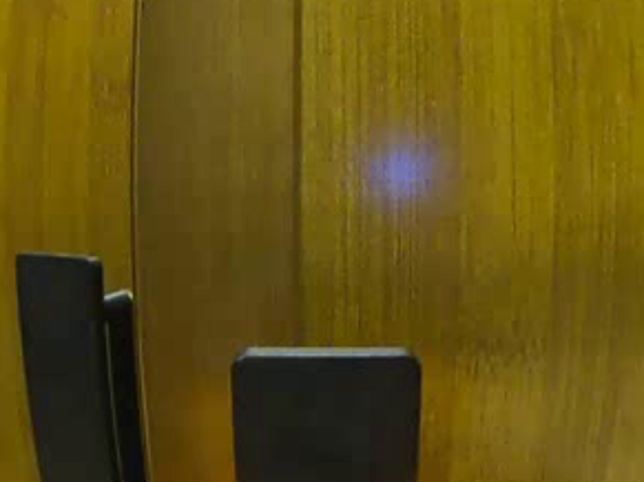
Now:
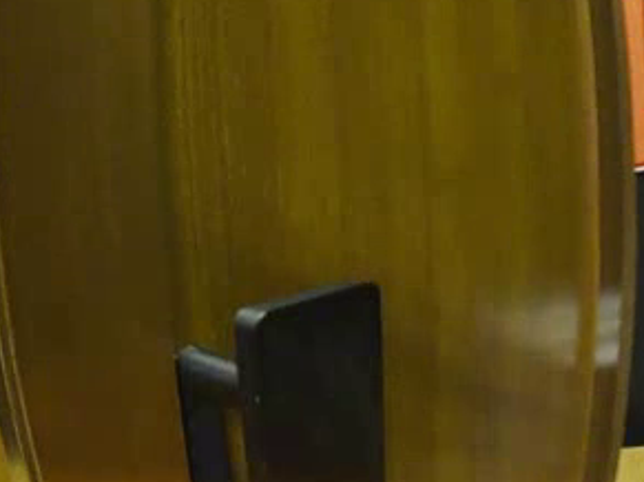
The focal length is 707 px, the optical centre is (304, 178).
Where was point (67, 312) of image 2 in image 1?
moved
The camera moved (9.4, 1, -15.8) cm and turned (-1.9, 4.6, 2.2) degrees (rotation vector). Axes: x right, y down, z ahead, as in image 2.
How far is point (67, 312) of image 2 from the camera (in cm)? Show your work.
Same point in image 1: it moved, so can't triangulate
Depth ≈ 13.4 cm
